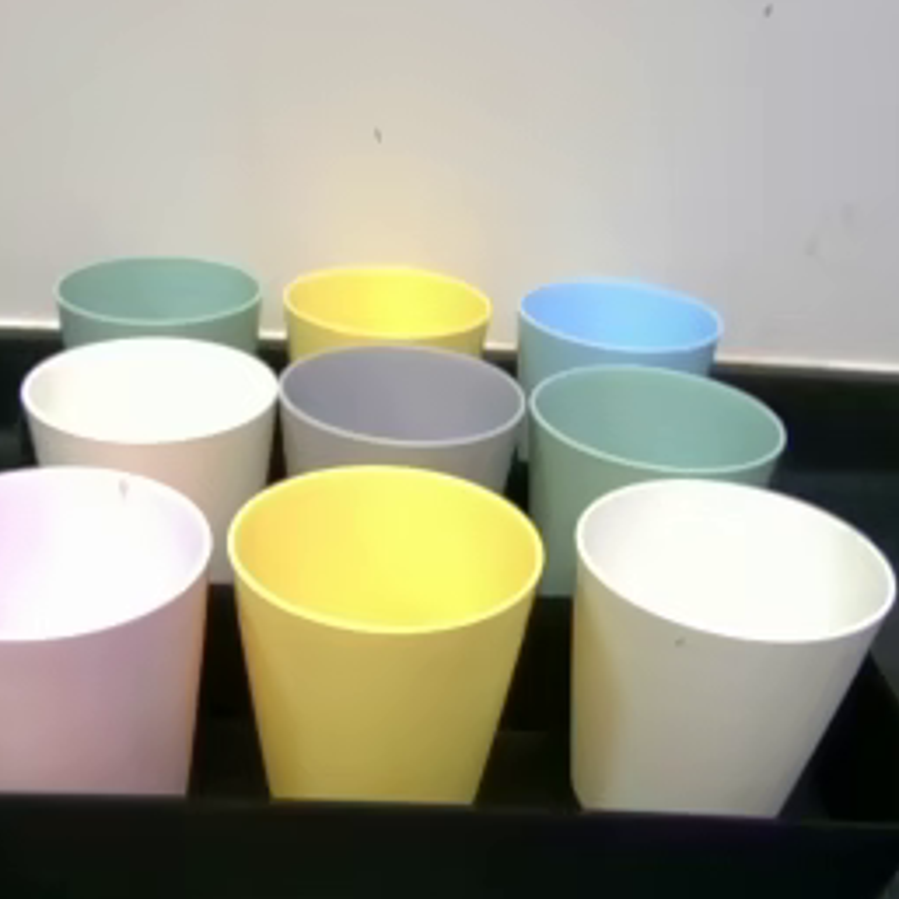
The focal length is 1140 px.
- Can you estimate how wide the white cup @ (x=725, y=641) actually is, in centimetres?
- About 7.1 centimetres.
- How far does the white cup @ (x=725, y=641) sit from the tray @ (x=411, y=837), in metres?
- About 0.088 metres.
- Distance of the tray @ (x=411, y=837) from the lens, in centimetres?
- About 27.6 centimetres.
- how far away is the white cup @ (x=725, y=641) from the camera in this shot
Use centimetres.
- About 25.9 centimetres.
